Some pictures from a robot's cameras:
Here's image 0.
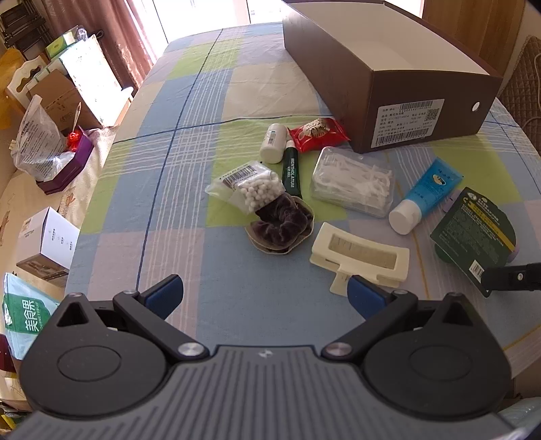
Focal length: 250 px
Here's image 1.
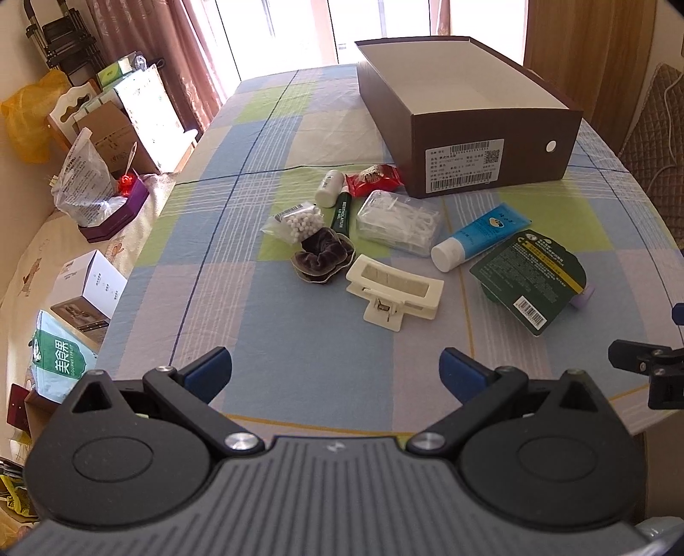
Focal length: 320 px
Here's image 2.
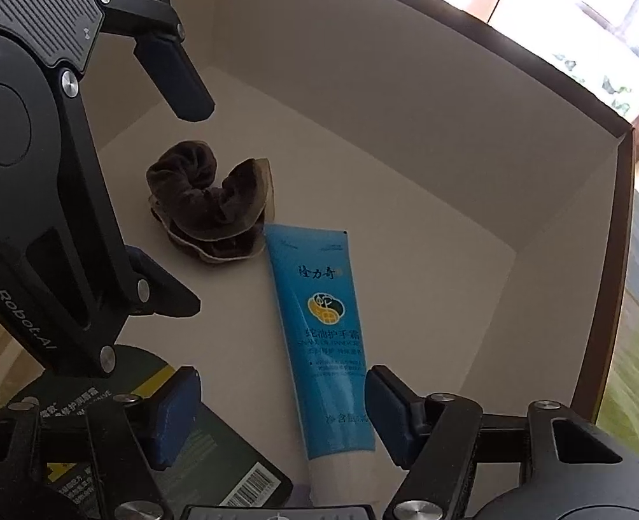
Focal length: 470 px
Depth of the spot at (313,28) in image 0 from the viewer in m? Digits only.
0.270
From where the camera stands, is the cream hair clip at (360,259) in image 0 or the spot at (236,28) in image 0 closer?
cream hair clip at (360,259) in image 0
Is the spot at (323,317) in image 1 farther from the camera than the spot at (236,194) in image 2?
yes
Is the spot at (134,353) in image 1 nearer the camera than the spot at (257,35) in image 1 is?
yes
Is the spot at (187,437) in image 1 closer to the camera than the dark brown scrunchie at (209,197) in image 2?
yes
